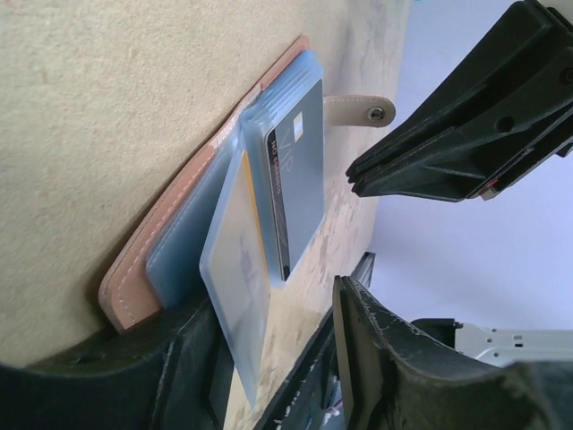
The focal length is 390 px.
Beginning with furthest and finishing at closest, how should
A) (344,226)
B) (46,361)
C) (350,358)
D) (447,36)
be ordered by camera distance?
(447,36) > (344,226) > (350,358) > (46,361)

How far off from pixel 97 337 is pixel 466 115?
0.644 feet

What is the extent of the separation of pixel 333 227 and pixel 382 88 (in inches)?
9.49

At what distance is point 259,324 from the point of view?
0.168 metres

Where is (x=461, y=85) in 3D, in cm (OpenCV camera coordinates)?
(9.1, -6.8, 19.7)

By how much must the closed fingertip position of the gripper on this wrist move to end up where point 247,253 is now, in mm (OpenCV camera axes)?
(-15, -11, -1)

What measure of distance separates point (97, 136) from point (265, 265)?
0.108 m

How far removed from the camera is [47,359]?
0.086 m

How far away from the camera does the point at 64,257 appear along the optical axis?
84 mm

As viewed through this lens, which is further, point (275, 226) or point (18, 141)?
point (275, 226)

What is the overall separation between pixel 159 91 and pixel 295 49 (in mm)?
101

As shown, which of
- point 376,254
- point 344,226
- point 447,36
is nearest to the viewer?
point 344,226

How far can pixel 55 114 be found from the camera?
0.252 ft

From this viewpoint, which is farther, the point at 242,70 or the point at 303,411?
the point at 303,411

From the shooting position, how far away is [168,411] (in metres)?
0.074

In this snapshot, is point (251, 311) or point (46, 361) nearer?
point (46, 361)

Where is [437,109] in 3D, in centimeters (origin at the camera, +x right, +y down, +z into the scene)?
(8.0, -5.6, 20.0)

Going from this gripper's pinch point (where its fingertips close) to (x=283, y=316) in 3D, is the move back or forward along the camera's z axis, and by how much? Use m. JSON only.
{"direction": "forward", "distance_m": 0.106}

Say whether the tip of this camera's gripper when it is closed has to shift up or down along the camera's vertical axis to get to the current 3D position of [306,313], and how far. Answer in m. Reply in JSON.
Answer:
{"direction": "down", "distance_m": 0.056}

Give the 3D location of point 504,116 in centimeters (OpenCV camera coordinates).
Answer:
(10.8, -4.9, 18.5)

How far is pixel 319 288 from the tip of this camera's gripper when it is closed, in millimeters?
205

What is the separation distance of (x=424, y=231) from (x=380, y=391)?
0.708 meters

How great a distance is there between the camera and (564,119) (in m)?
0.194

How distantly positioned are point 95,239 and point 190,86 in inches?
2.05

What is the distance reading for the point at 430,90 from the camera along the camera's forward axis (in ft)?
2.256

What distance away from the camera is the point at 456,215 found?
709mm

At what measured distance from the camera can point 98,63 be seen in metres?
0.084
